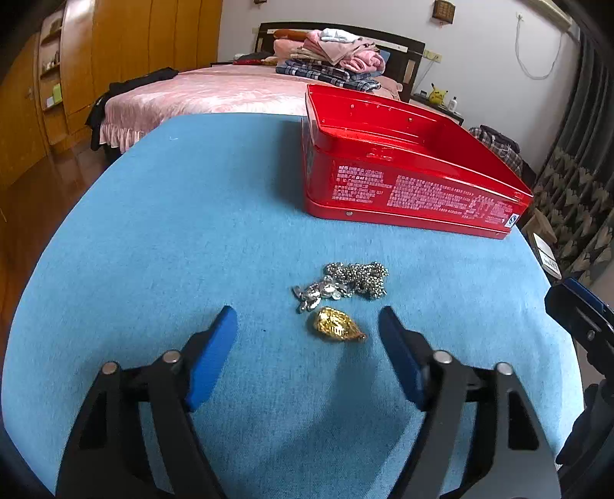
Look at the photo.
Query: Quick one: depth of the blue tablecloth at <192, 230>? Write can't see it for anything that's not in the picture.
Result: 0.155 m
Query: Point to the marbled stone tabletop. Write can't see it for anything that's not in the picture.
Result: can't see it
